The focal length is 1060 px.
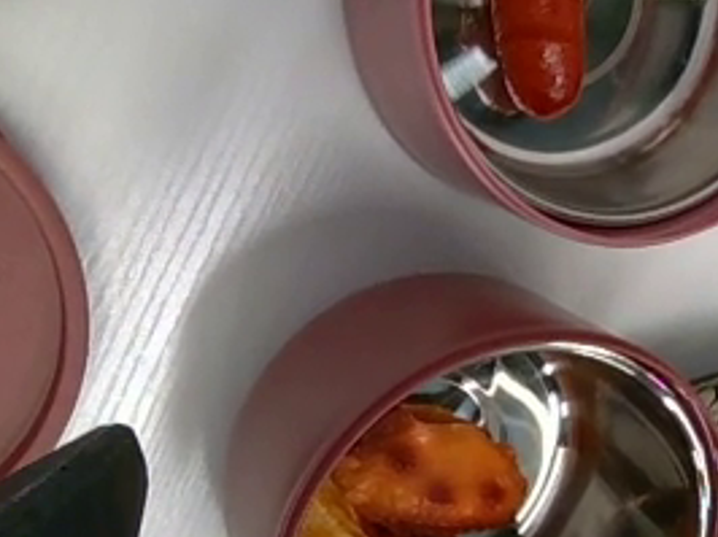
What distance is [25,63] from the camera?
0.31 meters

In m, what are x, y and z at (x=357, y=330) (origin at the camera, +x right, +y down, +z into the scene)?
(0.000, 0.019, 0.313)

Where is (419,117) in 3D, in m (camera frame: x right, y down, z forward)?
(0.018, -0.043, 0.303)

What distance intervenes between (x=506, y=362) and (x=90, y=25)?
0.546 feet

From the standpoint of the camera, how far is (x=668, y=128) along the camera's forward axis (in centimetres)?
34.7

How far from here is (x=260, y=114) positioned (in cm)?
33.2

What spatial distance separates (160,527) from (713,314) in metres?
0.22

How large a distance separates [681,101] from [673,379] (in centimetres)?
10.8

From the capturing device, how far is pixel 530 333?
0.27 m

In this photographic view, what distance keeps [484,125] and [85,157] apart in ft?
0.41

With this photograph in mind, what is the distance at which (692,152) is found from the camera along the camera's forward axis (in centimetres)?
33.7

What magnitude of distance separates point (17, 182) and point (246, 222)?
69mm

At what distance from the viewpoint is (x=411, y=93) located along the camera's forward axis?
0.30 metres

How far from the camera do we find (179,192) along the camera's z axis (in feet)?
1.08

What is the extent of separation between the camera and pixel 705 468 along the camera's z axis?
30.4 cm

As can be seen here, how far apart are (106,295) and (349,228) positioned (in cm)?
7.9

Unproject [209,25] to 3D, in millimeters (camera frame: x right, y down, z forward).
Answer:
(-44, -72, 322)

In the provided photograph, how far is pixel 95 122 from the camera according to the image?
31.9 cm
